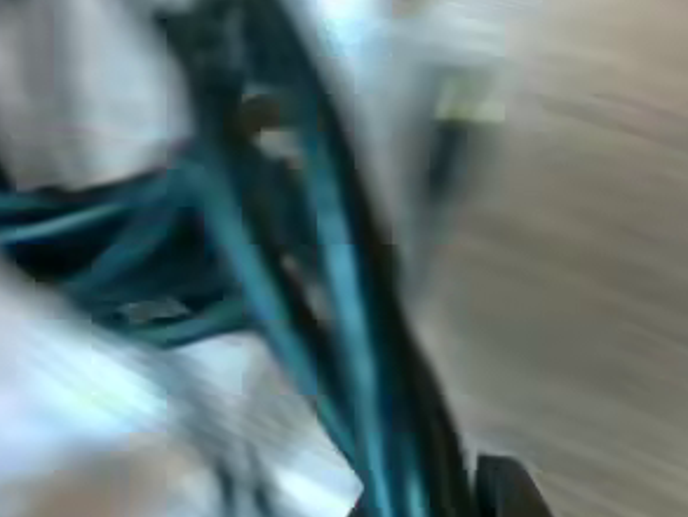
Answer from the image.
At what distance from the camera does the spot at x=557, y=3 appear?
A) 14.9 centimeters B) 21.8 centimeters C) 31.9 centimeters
C
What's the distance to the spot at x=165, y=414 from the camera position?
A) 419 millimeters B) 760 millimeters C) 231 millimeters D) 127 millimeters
A
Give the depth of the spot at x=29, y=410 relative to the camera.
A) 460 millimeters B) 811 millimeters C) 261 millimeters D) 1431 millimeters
A
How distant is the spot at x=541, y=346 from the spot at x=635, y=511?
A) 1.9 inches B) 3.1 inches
B
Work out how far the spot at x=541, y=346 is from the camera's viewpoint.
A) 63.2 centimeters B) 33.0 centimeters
B
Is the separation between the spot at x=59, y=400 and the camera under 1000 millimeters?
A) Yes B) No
A
